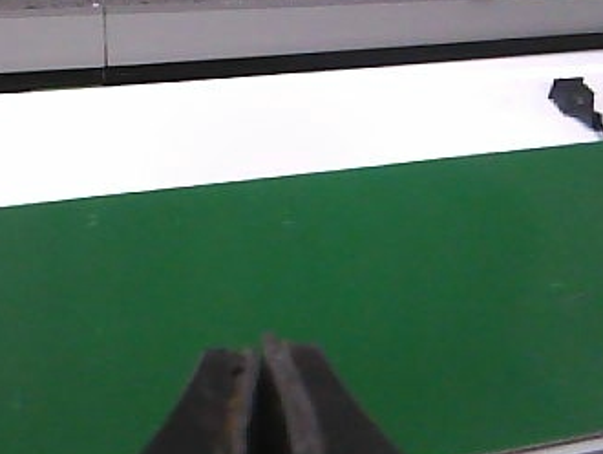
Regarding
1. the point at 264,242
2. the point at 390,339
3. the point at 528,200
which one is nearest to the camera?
the point at 390,339

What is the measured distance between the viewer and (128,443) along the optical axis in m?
0.30

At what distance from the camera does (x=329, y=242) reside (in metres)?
0.38

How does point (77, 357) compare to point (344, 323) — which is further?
point (344, 323)

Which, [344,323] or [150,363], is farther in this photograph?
[344,323]

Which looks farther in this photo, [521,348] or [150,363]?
[521,348]

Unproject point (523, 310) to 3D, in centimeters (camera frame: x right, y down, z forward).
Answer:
(8.7, 3.3, 36.1)

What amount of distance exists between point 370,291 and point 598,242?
0.11 m

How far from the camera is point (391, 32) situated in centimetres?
59.6

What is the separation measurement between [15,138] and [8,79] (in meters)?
0.06

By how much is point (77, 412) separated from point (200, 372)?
0.22 metres

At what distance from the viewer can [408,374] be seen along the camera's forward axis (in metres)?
0.33

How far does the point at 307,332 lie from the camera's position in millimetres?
341

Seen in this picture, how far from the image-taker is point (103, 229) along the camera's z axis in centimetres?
36.7

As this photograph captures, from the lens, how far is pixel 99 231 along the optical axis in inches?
14.43

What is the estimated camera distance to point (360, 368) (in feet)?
1.08

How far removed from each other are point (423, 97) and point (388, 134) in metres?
0.05

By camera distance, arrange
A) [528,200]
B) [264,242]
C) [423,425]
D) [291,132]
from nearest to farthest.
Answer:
[423,425] → [264,242] → [528,200] → [291,132]

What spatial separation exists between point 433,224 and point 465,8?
25.3 centimetres

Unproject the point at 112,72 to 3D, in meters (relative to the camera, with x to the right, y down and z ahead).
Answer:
(-0.120, -0.098, 0.563)

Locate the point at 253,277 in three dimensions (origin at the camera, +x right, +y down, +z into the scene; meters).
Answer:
(-0.019, 0.020, 0.357)

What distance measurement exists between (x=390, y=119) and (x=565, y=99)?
11.7cm

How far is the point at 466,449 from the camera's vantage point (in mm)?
311
